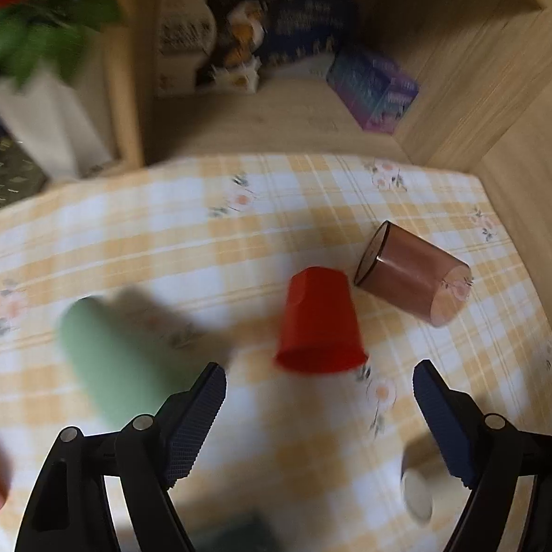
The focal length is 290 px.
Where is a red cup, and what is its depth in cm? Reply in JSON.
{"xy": [320, 322], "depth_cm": 18.2}
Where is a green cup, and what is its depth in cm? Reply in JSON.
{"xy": [119, 350], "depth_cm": 13.0}
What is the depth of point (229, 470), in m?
0.171
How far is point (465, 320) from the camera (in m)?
0.300
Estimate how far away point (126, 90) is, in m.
0.158
